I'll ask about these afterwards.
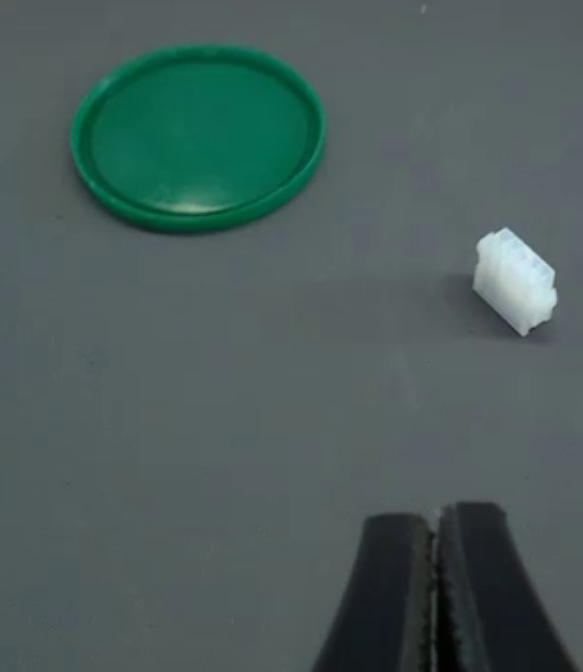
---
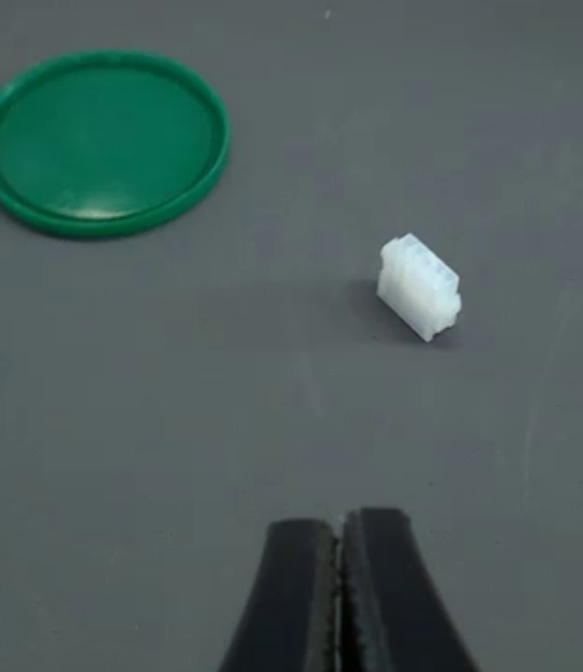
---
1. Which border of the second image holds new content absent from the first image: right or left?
Right
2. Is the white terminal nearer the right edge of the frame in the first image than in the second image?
Yes
